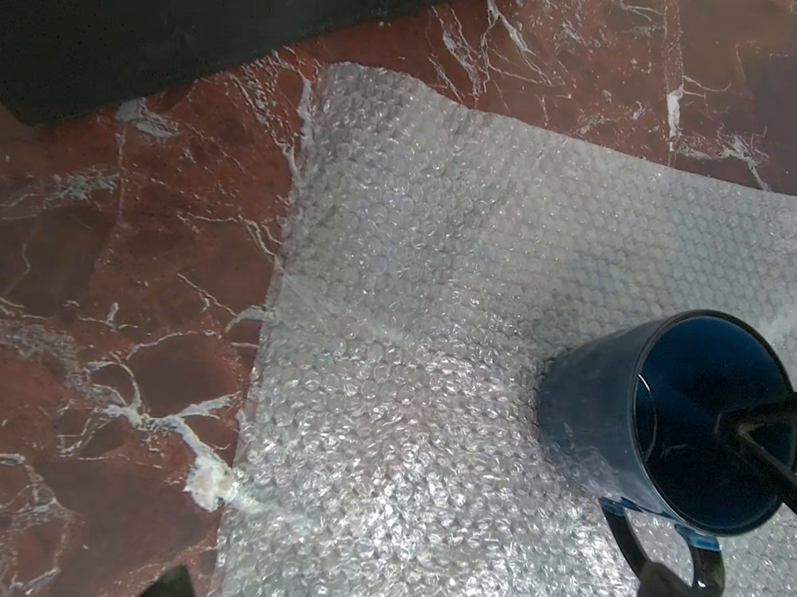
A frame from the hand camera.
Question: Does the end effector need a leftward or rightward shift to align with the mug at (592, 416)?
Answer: right

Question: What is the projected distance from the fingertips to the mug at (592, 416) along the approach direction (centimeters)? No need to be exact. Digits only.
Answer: 11

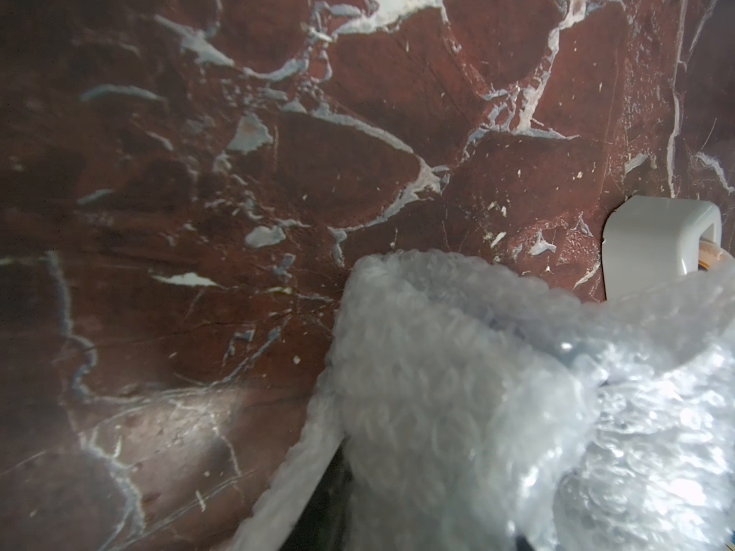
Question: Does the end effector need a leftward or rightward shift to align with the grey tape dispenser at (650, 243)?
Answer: right

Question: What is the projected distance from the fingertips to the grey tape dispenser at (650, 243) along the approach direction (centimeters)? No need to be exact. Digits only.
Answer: 13

